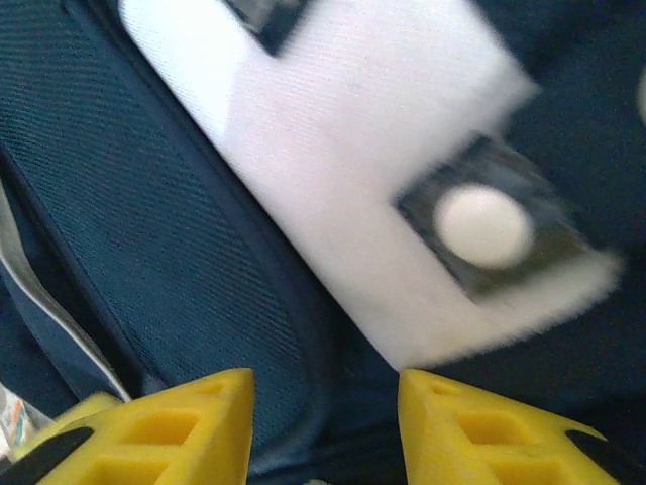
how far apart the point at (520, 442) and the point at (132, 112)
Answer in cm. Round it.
Approx. 11 centimeters.
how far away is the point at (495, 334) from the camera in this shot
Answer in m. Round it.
Approx. 0.08 meters.
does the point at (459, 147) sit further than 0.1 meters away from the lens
Nope.
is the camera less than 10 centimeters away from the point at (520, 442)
Yep.
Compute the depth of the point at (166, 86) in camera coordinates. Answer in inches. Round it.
Approx. 4 inches.
